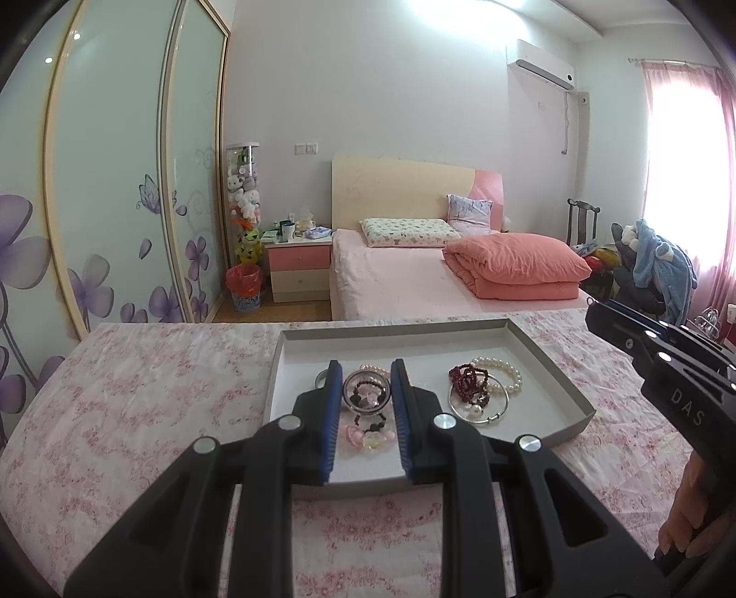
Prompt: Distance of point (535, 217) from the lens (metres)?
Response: 2.430 metres, roughly.

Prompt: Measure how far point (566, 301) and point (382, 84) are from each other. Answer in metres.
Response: I'd say 1.996 metres.

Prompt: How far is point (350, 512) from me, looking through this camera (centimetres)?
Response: Roughly 17.4 centimetres from the viewpoint.

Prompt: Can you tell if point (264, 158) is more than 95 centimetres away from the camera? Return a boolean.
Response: true

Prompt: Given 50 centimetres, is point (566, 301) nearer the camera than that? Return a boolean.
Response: false

